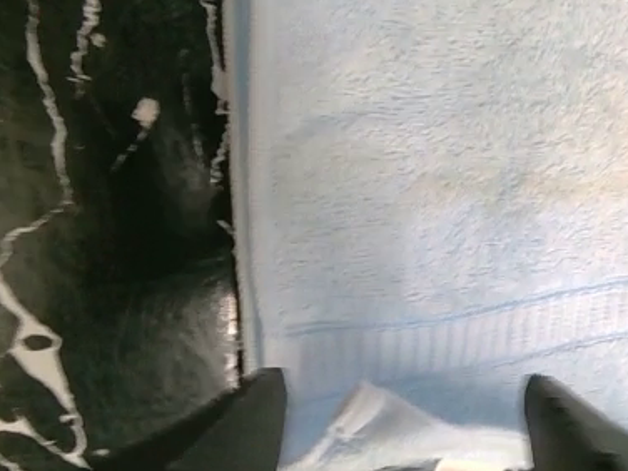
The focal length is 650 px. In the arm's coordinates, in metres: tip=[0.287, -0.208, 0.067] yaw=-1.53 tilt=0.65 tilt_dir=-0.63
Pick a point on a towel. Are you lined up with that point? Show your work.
Towel: at (608, 146)
Spot straight below the gripper: (332, 314)
Gap right in the picture ≈ 0.093 m
Gap up in the picture ≈ 0.046 m
Picture right, in the arm's axes = (cos(yaw), sin(yaw)) = (cos(-1.53), sin(-1.53)) = (0.041, -0.999)
Picture up, in the arm's axes = (-sin(yaw), cos(yaw)) = (0.999, 0.041)
Move = gap right · picture right + gap up · picture up = 0.093 · (0.041, -0.999) + 0.046 · (0.999, 0.041) = (0.050, -0.091) m
New position = tip + move = (0.287, -0.208) + (0.050, -0.091) = (0.337, -0.299) m
Length of the move = √(0.050² + (-0.091)²) = 0.104 m
Lined up (within 0.02 m)? 0.104 ≥ 0.02, so no
